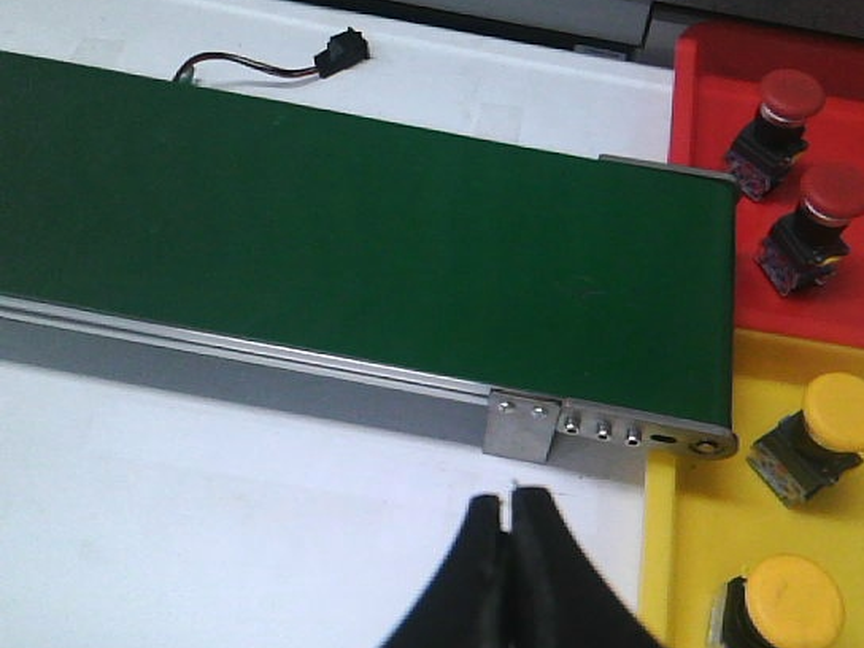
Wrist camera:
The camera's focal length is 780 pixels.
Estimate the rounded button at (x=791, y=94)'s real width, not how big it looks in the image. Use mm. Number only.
35
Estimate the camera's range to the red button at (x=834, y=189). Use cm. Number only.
41.5
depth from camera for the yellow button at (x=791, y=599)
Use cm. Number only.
30.3
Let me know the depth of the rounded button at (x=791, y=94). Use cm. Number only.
45.3
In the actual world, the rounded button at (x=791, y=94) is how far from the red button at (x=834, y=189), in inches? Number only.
2.9
